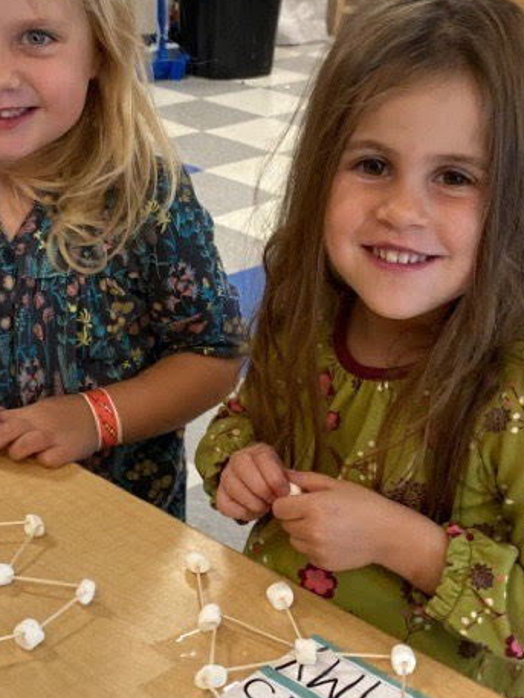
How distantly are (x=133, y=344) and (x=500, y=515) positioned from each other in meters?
0.49

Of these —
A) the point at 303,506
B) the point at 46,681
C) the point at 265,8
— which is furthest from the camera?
the point at 265,8

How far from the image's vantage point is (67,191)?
1.21 m

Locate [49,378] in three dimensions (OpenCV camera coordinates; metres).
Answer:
(-0.23, 0.03, 1.26)

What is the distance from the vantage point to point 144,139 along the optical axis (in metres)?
1.21

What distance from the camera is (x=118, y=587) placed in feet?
2.69

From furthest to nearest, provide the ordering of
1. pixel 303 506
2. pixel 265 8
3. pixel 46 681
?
pixel 265 8, pixel 303 506, pixel 46 681

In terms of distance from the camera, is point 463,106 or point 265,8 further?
point 265,8

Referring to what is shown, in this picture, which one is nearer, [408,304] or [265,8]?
[408,304]

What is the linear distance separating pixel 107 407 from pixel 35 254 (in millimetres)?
187

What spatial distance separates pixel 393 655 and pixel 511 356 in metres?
0.29

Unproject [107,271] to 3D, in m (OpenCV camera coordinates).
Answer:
(-0.16, -0.08, 1.23)

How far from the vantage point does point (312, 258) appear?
1.01 metres

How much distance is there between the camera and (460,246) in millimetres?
915

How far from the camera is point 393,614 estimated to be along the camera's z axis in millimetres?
984

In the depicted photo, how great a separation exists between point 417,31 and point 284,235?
20 cm

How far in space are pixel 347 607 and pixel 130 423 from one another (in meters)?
0.29

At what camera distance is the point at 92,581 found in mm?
813

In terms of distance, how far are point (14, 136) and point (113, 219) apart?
0.43 feet

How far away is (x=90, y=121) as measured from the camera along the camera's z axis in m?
1.22

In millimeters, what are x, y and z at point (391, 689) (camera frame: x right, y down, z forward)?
(80, 211, 746)

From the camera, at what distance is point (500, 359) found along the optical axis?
36.8 inches
